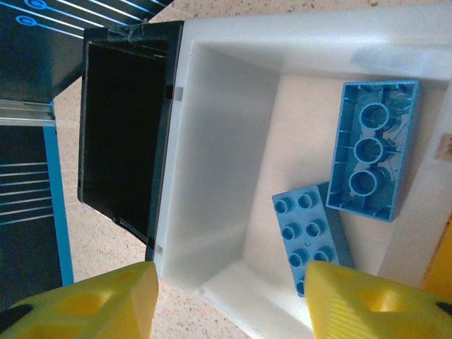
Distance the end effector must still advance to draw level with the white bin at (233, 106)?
0.090 m
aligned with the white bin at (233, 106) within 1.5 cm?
no
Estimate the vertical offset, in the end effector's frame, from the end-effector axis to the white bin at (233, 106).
up: 0.036 m
